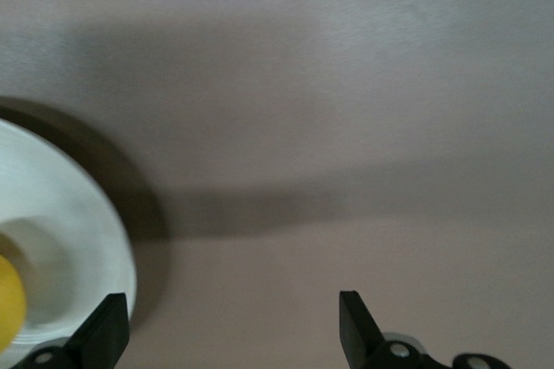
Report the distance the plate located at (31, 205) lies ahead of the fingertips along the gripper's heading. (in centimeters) 6.8 cm forward.
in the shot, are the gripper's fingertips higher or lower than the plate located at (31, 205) In the shot, the gripper's fingertips appear lower than the plate located at (31, 205).
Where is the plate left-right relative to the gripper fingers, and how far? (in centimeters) About 13.3 cm to the left, I think.
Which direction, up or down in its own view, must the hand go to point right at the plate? Up, in the camera frame.
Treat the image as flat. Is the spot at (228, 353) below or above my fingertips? In the image, the spot at (228, 353) is below the fingertips.
